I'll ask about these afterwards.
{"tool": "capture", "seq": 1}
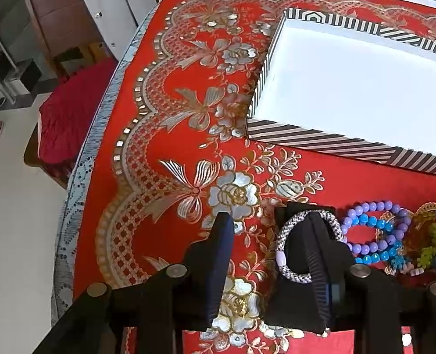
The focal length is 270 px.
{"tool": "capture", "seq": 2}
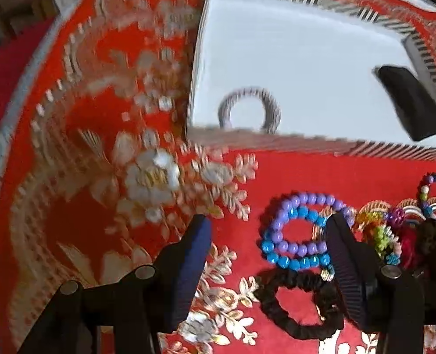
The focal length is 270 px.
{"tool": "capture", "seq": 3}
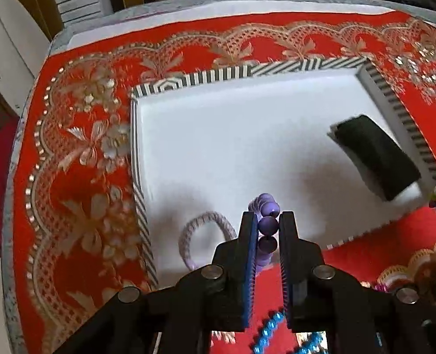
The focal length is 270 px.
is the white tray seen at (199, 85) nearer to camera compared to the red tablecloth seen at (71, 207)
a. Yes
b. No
b
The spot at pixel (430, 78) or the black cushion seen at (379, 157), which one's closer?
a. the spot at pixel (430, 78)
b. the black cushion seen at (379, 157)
b
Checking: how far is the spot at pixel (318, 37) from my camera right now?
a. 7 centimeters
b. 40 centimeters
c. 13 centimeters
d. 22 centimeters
b
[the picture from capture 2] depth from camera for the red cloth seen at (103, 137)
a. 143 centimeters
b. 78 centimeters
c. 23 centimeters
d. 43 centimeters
c
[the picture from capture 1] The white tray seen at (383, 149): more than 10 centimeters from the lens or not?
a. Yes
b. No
a
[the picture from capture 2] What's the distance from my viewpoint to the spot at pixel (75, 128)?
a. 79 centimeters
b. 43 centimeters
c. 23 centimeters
c
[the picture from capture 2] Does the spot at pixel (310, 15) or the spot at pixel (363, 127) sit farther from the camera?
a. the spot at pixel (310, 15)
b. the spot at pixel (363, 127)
a
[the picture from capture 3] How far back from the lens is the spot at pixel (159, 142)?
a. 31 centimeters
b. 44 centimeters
a
